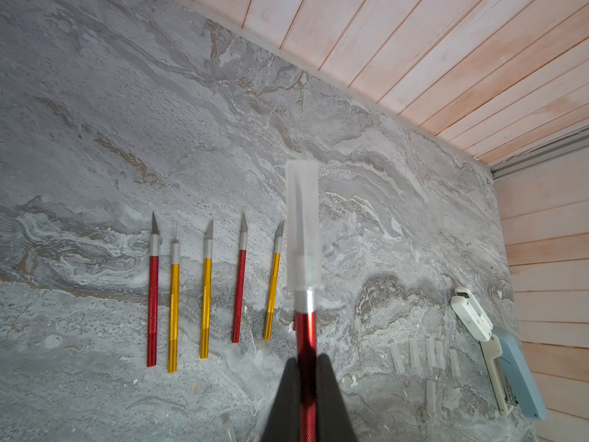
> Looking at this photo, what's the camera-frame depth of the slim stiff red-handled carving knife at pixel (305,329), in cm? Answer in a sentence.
The camera sees the slim stiff red-handled carving knife at pixel (305,329) at a depth of 8.6 cm.
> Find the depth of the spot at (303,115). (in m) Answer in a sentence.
From where the picture was taken, the spot at (303,115) is about 0.386 m away.
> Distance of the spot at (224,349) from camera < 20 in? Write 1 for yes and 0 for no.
1
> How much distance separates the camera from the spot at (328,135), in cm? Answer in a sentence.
The estimated depth of the spot at (328,135) from the camera is 40.2 cm.
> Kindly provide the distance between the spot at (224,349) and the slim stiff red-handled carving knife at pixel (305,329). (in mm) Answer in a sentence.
The direct distance between the spot at (224,349) and the slim stiff red-handled carving knife at pixel (305,329) works out to 214 mm.
